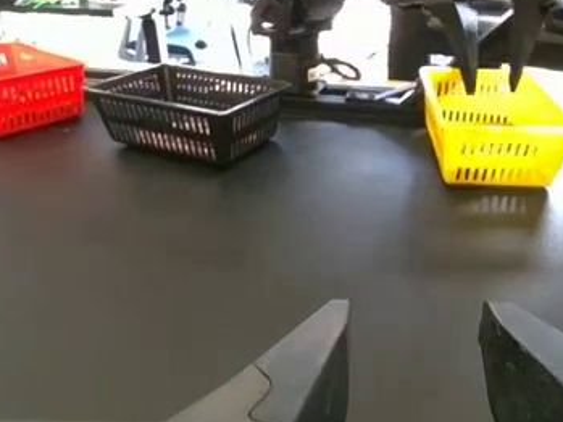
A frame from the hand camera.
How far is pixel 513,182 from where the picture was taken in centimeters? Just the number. 41
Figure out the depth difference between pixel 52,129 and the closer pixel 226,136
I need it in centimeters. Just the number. 11
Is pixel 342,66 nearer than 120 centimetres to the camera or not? Yes
